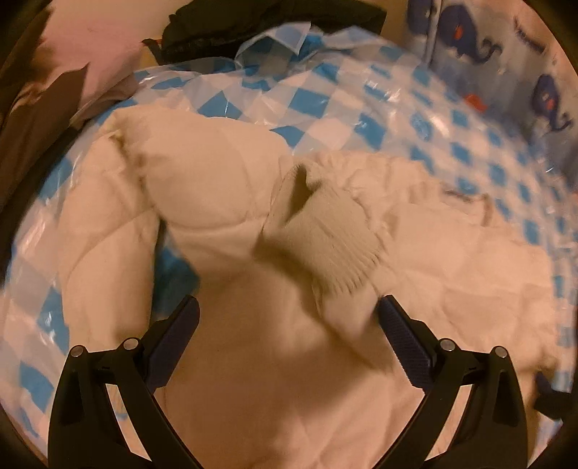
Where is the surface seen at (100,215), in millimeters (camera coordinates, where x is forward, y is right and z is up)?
(114, -127, 15)

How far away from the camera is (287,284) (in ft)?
0.490

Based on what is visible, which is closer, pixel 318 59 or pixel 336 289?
pixel 336 289

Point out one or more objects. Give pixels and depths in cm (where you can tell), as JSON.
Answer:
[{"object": "cream quilted jacket", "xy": [224, 201], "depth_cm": 13.4}, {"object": "whale-print fabric", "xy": [506, 54]}, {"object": "blue-and-white checked plastic sheet", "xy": [415, 108], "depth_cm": 33.1}, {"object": "dark garment", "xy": [266, 24]}]

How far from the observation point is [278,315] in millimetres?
142

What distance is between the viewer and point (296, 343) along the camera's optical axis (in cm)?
13.4

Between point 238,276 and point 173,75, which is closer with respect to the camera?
point 238,276

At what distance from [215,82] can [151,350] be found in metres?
0.335

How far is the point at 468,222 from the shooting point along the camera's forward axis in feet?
0.749

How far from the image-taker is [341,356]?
0.130m

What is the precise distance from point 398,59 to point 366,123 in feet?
0.999

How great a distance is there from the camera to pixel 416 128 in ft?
1.038

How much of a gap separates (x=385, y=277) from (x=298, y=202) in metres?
0.075

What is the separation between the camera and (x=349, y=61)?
0.337 meters

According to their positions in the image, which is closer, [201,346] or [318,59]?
[201,346]

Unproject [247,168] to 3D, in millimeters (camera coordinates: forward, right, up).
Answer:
(141, -26, 45)

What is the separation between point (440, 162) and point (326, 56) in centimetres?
29.9

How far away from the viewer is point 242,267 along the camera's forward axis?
0.153 meters
